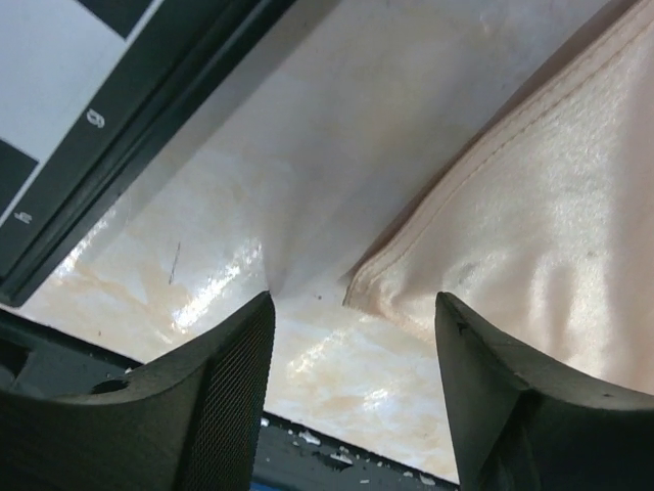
In the real scene, pixel (51,235) and pixel (336,459) are separated by 194 mm, point to point.
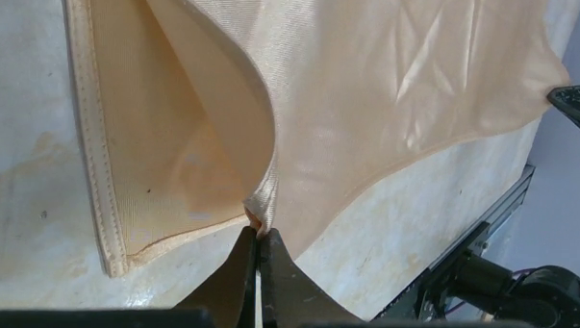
In the real scene, pixel (169,116) and pixel (413,300) are separated by 427 mm, point to point.
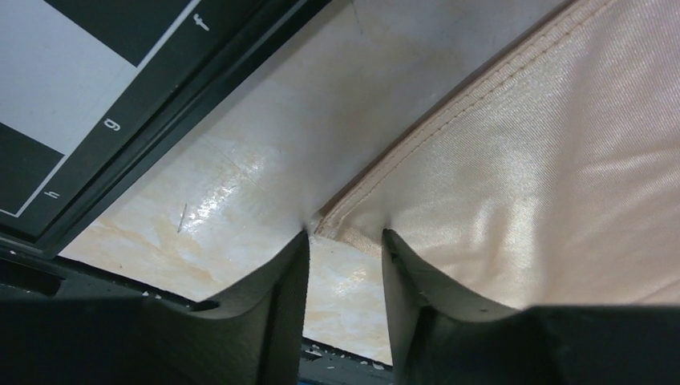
In the real scene, pixel (566,293) and pixel (431,160) are separated by 145 mm, point to point.
